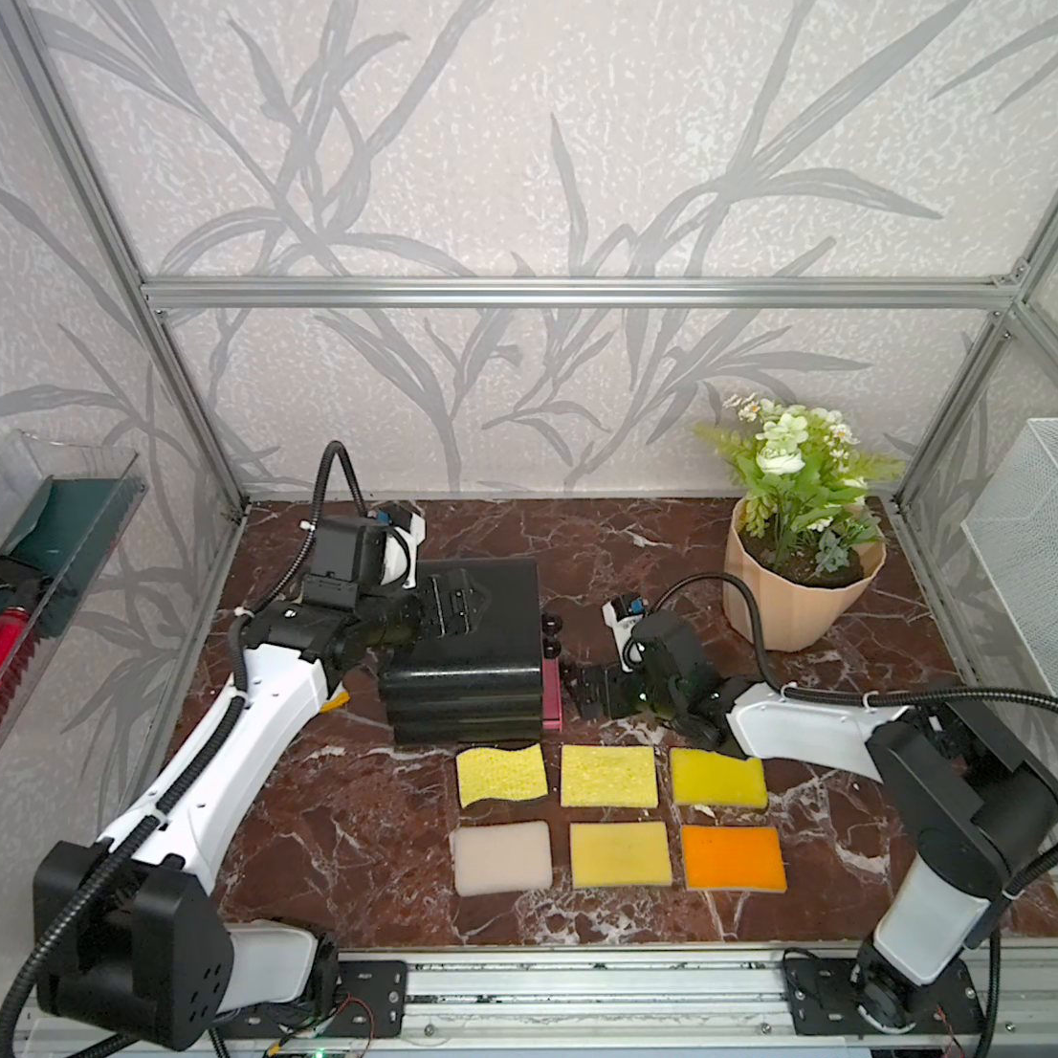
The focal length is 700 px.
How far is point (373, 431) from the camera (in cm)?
117.2
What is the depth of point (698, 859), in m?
0.84
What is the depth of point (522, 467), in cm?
122.4
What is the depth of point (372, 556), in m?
0.64
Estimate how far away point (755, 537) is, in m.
1.00
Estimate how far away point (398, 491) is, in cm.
126.2
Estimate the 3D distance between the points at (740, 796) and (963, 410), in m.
0.70
